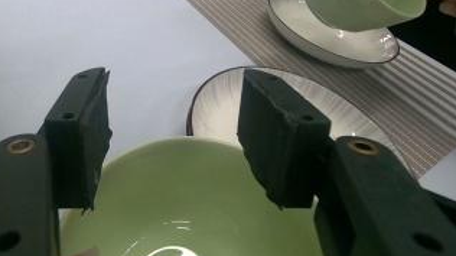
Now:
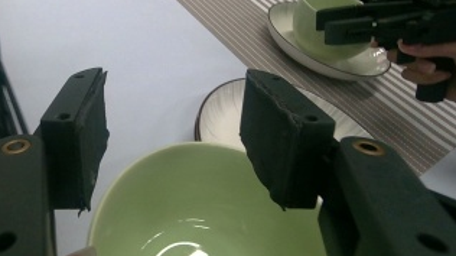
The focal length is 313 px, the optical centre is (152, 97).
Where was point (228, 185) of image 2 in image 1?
[219, 183]
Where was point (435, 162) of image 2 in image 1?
[446, 153]
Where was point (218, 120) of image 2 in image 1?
[213, 112]
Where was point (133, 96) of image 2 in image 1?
[123, 87]
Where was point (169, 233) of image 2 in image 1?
[157, 235]
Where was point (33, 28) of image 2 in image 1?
[20, 18]
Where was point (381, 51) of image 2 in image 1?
[389, 36]
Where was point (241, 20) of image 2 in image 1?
[240, 7]
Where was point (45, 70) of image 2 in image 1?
[30, 61]
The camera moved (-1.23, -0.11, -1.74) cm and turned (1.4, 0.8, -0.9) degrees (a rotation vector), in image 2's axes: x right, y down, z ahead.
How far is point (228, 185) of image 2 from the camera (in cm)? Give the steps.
Match in image 1: (219, 183)
Lens distortion: small
Without the rotation = (219, 183) rotated by (-1.4, -0.8, 0.9) degrees = (213, 192)
Shift in x = 213 - 228 = -15 px
Pixels from centre = 213 - 152 = 61 px
Depth = (focal length * move right - pixels from centre * move ahead) / shift = (313 * (-1.23) - 61 * (-1.74)) / (-15) = (-384.99 - (-106.14)) / (-15) = -278.85 / (-15) = 18.6 cm
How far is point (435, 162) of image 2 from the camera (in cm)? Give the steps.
Match in image 1: (446, 153)
Lens distortion: small
Without the rotation = (446, 153) rotated by (-1.4, -0.8, 0.9) degrees = (438, 165)
Shift in x = 438 - 435 = 3 px, too small to triangulate
Estimated depth ~ 34.7 cm
